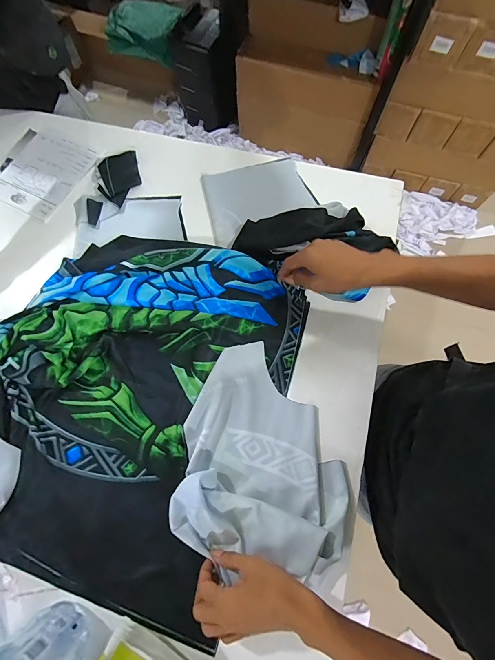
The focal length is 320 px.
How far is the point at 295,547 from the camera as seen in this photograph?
1.380ft

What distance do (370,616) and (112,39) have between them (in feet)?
10.035

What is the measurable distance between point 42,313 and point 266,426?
0.426 meters

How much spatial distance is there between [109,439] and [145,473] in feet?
0.262

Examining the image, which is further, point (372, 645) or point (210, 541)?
point (210, 541)

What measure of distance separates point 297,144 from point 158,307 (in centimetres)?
152.7

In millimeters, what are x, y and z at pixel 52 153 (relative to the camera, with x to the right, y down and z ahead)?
(-423, -382, 683)

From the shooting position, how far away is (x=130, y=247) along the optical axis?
60.0cm

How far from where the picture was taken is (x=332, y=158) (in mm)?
1680

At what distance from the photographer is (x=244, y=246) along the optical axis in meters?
0.578

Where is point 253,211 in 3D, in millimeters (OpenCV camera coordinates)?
(12, -233, 621)

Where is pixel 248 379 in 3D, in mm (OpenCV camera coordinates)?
(2, 81, 513)

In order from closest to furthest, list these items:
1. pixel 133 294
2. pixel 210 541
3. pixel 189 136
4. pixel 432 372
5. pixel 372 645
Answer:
pixel 372 645, pixel 210 541, pixel 432 372, pixel 133 294, pixel 189 136

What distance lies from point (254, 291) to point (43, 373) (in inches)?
15.03

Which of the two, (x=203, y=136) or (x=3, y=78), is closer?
(x=3, y=78)

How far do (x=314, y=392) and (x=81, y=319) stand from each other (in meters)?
0.418

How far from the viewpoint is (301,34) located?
1.335 metres

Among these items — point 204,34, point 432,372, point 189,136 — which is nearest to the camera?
point 432,372

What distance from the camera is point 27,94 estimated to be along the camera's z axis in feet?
2.282

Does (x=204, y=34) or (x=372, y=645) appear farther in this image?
(x=204, y=34)

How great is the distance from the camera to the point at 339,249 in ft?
1.420

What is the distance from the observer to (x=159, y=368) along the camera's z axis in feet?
1.726

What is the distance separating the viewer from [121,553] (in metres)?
0.451
